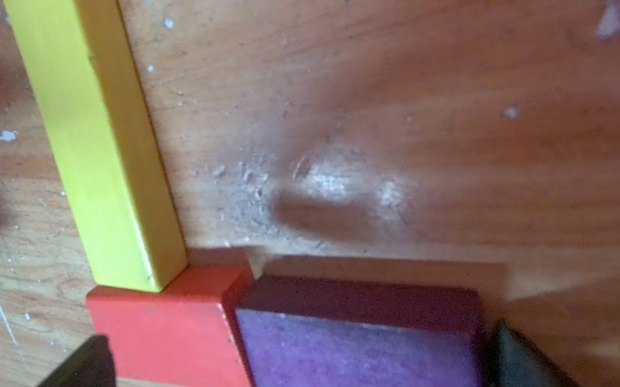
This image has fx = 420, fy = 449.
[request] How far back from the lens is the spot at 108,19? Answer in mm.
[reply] It's 110 millimeters away.
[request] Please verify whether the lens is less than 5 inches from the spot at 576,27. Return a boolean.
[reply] True
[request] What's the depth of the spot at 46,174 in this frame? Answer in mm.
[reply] I'd say 159 millimeters.
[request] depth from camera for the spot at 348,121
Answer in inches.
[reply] Roughly 4 inches from the viewpoint.
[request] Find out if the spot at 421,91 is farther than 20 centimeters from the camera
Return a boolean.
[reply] False
